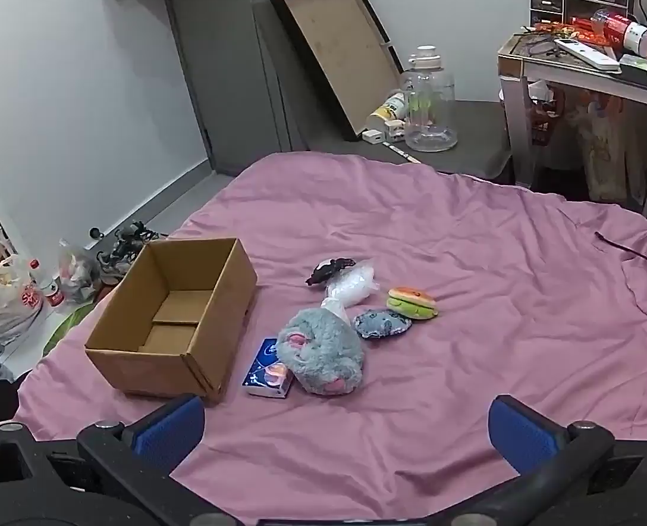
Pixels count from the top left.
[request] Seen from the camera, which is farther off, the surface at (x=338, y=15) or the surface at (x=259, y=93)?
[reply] The surface at (x=259, y=93).
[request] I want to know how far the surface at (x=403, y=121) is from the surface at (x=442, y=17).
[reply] 14.7 in.
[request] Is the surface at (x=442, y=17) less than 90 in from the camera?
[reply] Yes.
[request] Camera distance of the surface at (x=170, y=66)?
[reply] 66.4 in.
